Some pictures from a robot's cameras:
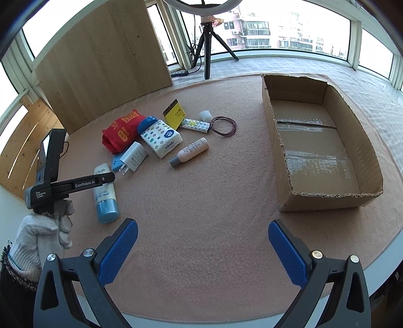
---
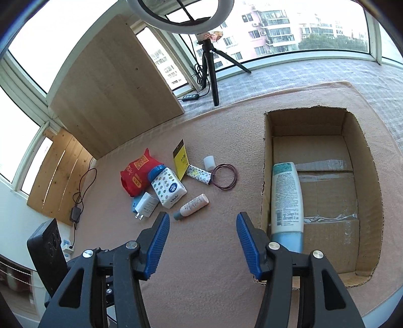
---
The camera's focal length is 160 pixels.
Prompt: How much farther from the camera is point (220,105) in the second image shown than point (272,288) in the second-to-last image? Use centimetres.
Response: 26.7 centimetres

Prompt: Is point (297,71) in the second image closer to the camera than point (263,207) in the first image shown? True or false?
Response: False

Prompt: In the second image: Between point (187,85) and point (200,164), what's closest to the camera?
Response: Point (200,164)

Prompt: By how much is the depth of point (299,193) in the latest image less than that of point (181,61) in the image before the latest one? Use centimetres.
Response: 28.3 centimetres

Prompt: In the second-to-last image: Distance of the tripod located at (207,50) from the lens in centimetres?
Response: Roughly 35.8 centimetres

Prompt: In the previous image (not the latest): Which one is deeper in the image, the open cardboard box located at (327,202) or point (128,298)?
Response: Point (128,298)

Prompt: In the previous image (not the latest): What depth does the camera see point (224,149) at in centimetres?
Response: Roughly 25.9 centimetres

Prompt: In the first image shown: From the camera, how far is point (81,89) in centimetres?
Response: Roughly 38.3 centimetres

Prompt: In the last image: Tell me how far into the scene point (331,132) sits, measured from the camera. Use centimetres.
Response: Roughly 21.0 centimetres

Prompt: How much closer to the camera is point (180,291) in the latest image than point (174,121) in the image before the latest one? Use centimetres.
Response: 9.2 centimetres

